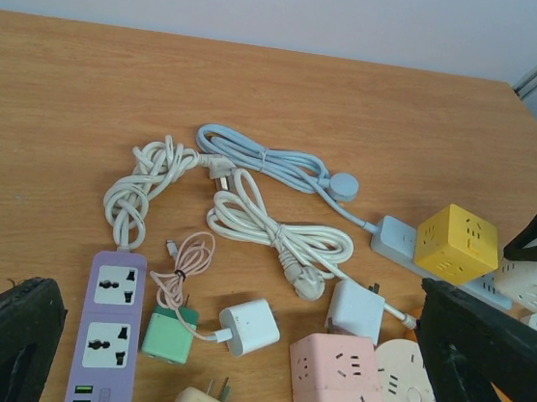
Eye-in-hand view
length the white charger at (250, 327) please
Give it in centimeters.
It's about 5.7 cm long.

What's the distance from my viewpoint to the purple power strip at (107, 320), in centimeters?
31.5 cm, roughly.

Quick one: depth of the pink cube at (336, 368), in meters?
Roughly 0.313 m.

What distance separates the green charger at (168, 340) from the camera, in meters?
I'd estimate 0.322 m.

